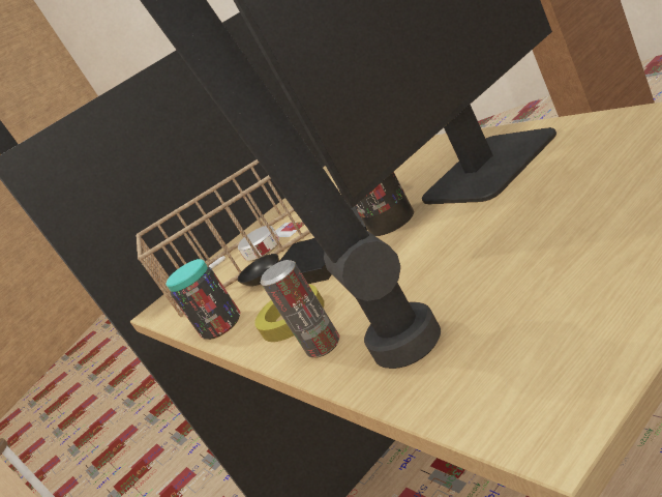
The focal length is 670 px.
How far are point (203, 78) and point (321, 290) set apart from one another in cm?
49.7

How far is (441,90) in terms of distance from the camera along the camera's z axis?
109.2 cm

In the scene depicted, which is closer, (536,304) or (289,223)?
(536,304)

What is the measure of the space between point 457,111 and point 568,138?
0.189 meters

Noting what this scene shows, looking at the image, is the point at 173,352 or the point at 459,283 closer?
the point at 459,283

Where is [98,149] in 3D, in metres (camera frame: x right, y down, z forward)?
(-0.523, -0.222, 1.507)

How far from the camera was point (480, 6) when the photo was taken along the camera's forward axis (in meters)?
1.143

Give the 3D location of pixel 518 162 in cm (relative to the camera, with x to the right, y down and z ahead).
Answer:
(31.1, -14.3, 110.7)

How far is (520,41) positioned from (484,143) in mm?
206

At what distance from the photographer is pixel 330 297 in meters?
1.052

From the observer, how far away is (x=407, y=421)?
2.330 ft

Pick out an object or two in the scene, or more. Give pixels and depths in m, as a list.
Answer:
- monitor (401, 84): 1.042 m
- jar (203, 299): 1.104 m
- can (259, 242): 1.348 m
- bowl (257, 269): 1.287 m

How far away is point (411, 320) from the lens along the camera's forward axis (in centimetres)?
79.9

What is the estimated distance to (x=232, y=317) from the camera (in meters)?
1.135

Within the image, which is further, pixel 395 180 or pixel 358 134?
pixel 395 180

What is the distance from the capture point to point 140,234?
56.00 inches

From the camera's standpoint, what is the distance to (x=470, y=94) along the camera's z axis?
113.3 centimetres

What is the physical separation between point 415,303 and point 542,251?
18.1 centimetres
